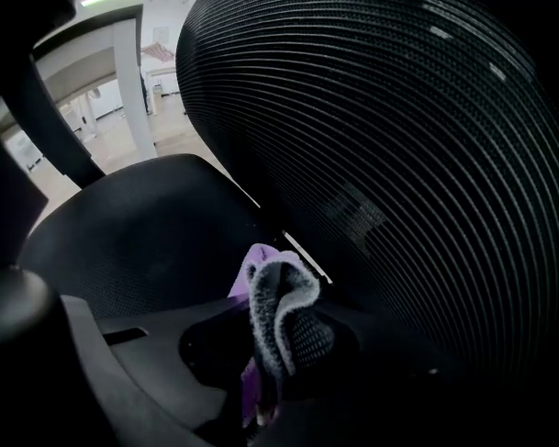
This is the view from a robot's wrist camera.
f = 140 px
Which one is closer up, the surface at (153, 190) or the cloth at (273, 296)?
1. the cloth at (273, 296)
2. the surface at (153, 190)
1

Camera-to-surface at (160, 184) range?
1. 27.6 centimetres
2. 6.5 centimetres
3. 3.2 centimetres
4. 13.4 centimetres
4

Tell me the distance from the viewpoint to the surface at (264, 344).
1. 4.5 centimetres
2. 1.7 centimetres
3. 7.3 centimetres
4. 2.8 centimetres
3

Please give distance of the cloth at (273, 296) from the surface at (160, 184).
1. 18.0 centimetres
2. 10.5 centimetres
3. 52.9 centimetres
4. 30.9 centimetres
1

